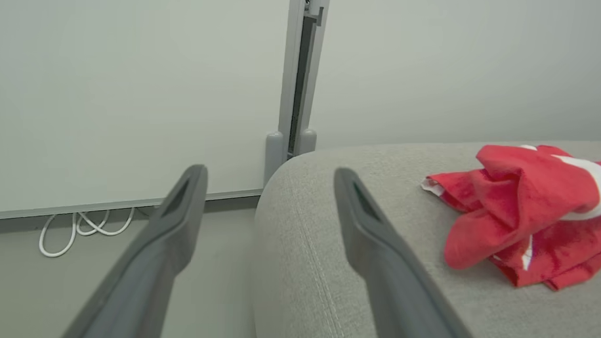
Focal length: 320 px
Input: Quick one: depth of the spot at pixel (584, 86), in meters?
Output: The camera is 0.905m from the spot at pixel (584, 86).
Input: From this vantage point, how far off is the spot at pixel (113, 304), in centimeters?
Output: Looks like 5.9cm.
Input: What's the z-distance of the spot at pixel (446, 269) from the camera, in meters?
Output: The camera is 0.284m from the spot at pixel (446, 269).
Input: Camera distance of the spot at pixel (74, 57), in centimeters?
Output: I'd estimate 50.1cm.
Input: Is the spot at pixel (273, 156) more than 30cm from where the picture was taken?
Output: yes
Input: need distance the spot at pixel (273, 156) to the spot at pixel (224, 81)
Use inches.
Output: They're about 8.3in apart.
